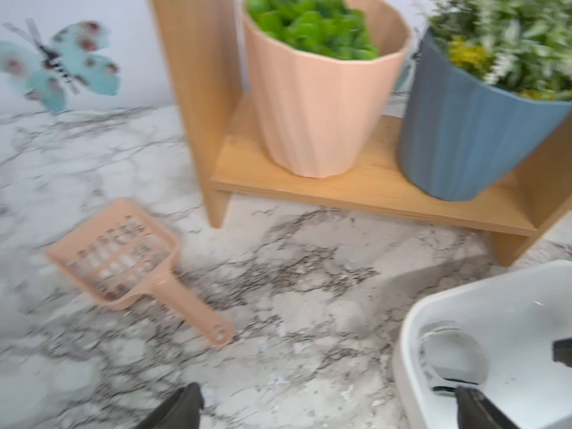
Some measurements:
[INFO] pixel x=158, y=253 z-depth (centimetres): 33.8
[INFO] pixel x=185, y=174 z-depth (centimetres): 40.6
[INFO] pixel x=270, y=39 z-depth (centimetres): 20.8
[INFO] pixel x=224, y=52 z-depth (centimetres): 29.7
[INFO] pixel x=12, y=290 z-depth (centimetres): 31.4
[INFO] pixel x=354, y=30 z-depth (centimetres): 23.4
